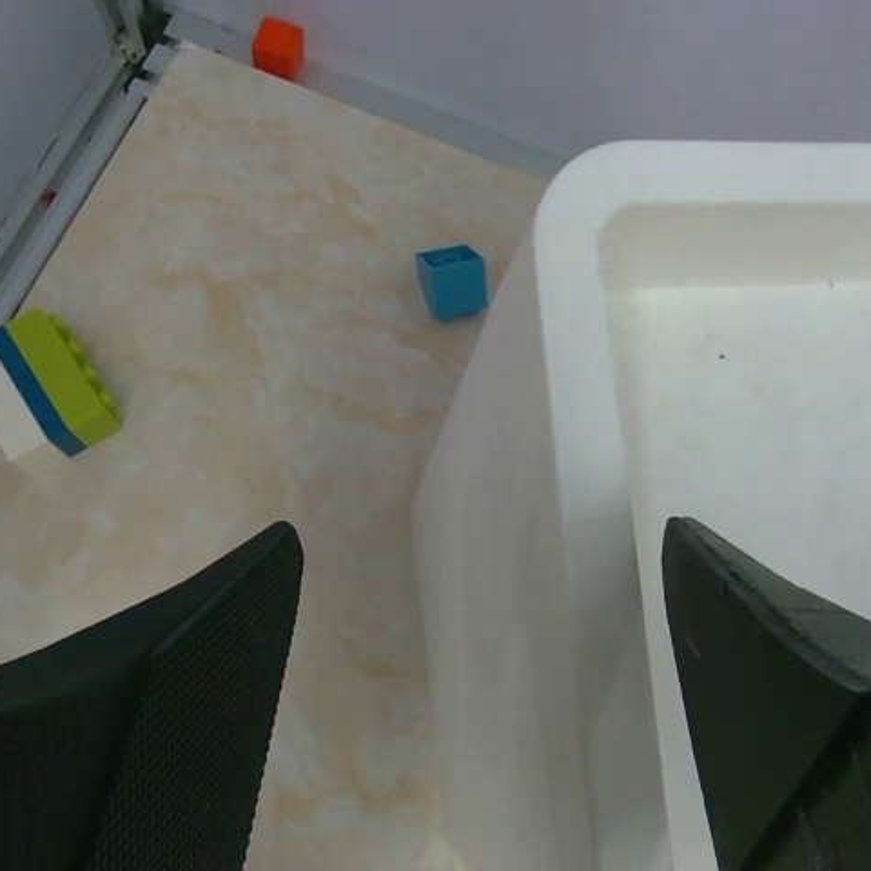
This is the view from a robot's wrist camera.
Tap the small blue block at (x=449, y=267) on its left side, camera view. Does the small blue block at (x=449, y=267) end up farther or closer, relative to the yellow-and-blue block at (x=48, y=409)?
farther

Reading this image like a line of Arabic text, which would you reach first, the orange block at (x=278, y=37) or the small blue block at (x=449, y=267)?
the small blue block

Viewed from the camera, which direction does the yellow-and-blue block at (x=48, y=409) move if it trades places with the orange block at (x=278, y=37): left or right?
right

